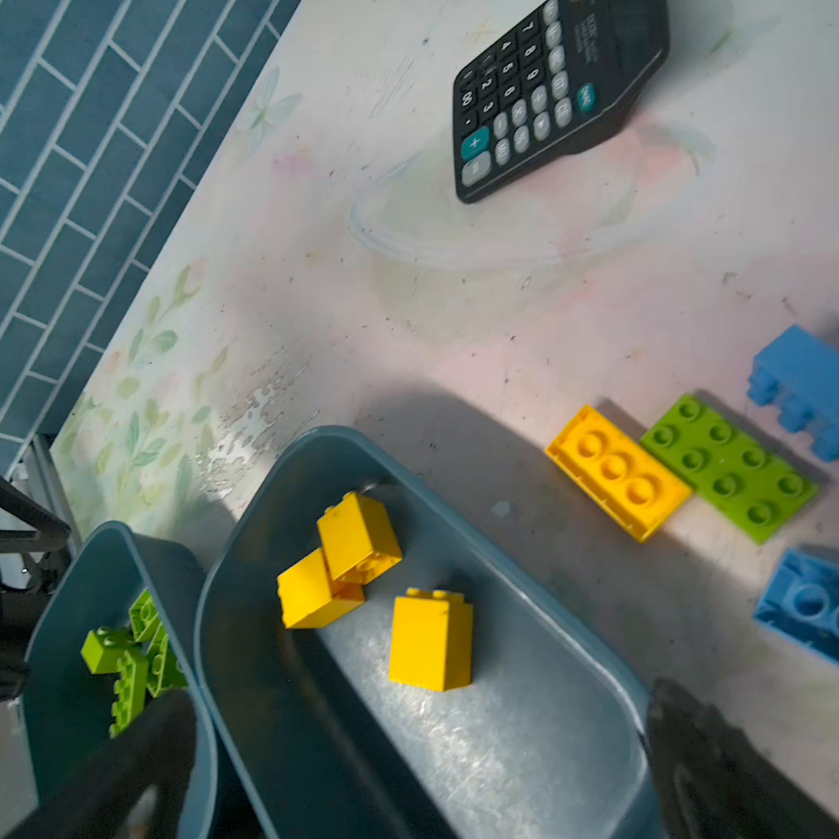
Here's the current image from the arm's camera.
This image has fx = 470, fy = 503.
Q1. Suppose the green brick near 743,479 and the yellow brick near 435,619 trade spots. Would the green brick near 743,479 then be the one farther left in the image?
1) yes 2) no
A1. 1) yes

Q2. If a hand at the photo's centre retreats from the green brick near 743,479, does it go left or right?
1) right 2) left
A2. 2) left

